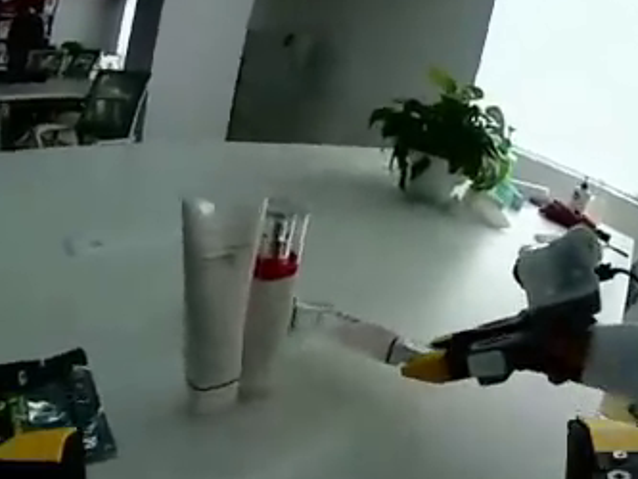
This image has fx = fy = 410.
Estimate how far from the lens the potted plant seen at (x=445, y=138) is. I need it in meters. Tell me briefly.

The depth of the potted plant seen at (x=445, y=138) is 0.972 m.

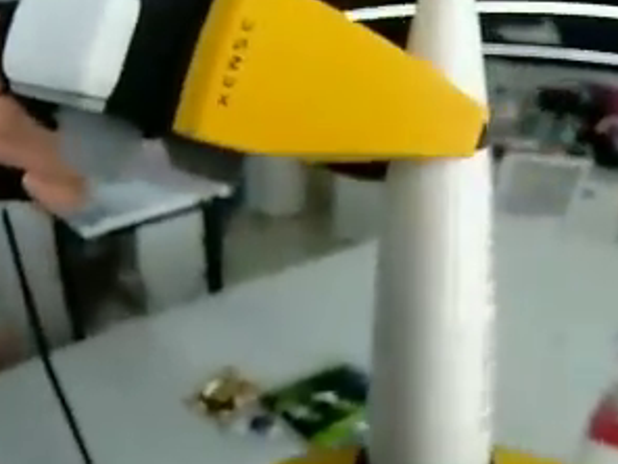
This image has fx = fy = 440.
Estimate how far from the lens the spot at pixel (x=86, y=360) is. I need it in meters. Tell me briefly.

The depth of the spot at pixel (x=86, y=360) is 0.463 m.

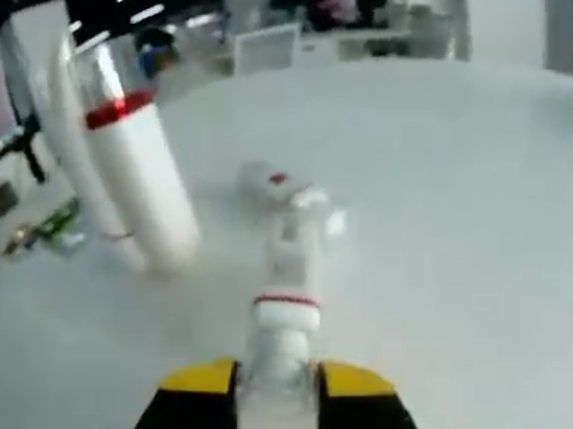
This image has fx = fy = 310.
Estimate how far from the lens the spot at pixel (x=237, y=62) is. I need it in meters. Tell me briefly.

The depth of the spot at pixel (x=237, y=62) is 1.593 m.

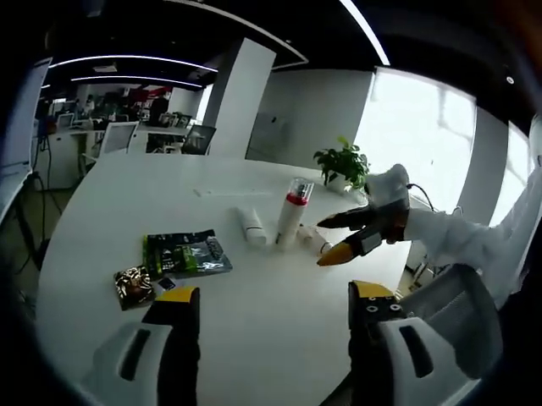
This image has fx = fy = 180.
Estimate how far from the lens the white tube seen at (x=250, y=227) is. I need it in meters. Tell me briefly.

The depth of the white tube seen at (x=250, y=227) is 0.409 m.

